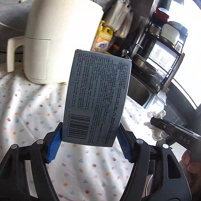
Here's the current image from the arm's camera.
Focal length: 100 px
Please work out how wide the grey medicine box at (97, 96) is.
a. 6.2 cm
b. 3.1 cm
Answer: a
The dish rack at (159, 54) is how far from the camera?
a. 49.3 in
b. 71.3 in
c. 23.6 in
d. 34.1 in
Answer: c
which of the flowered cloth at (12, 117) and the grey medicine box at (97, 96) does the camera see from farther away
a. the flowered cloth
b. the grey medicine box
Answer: a
